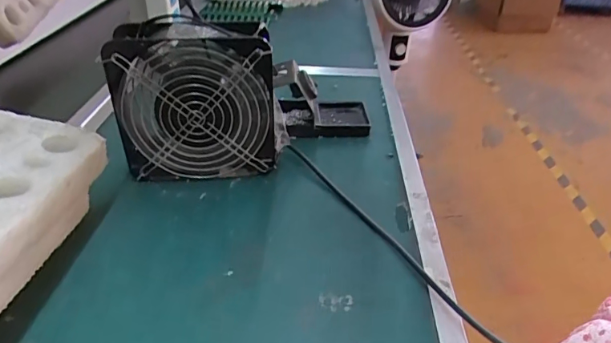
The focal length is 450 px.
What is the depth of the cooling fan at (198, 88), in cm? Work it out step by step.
Edge pixels: (110, 95), (273, 95)
Real size ≈ 16.7 cm
Size in the image = 273 − 110 = 163 px
Depth = focal length × real size ÷ size in the image = 450 × 16.7 ÷ 163 = 46.1 cm
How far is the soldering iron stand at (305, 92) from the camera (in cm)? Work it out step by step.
Edge pixels: (279, 103), (363, 103)
Real size ≈ 10.9 cm
Size in the image = 363 − 279 = 84 px
Depth = focal length × real size ÷ size in the image = 450 × 10.9 ÷ 84 = 58.4 cm
